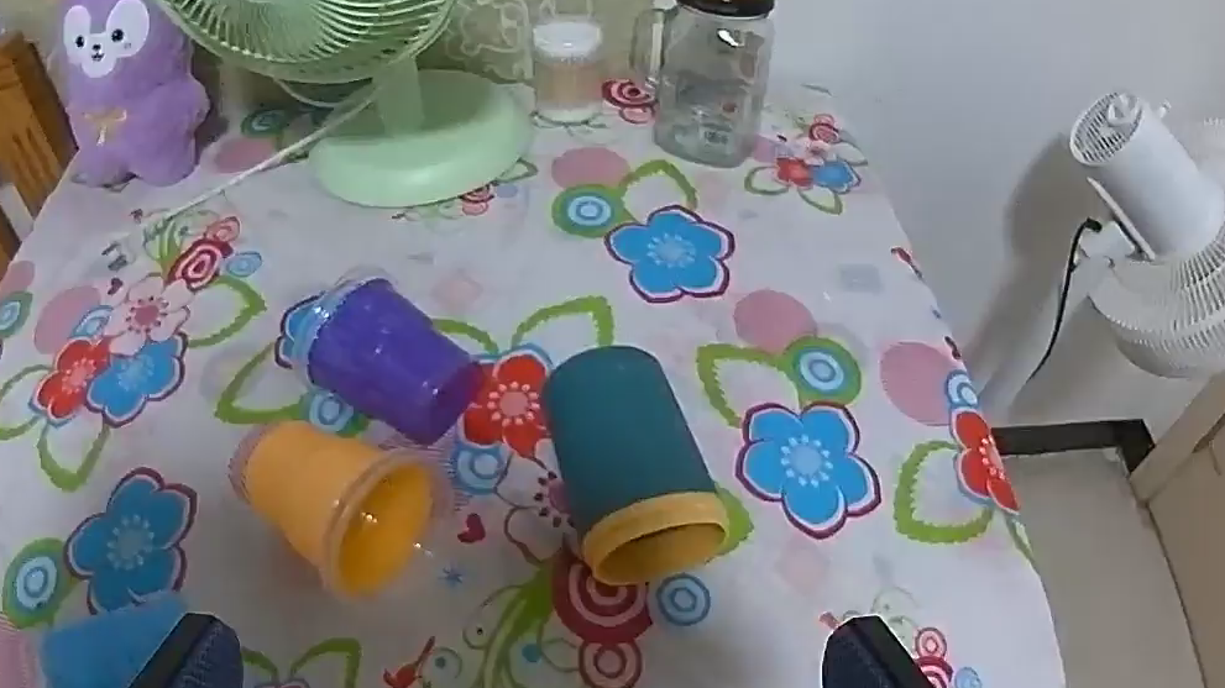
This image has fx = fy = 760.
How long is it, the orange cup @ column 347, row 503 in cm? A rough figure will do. The object referred to as the orange cup @ column 347, row 503 is roughly 9 cm long.
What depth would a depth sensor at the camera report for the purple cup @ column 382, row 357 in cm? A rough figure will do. The z-distance from the camera to the purple cup @ column 382, row 357 is 37 cm.
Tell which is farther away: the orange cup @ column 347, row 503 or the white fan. Of the orange cup @ column 347, row 503 and the white fan, the one sitting further away is the white fan.
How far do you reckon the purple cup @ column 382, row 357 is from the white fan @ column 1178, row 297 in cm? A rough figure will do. The Euclidean distance from the purple cup @ column 382, row 357 to the white fan @ column 1178, row 297 measures 69 cm.
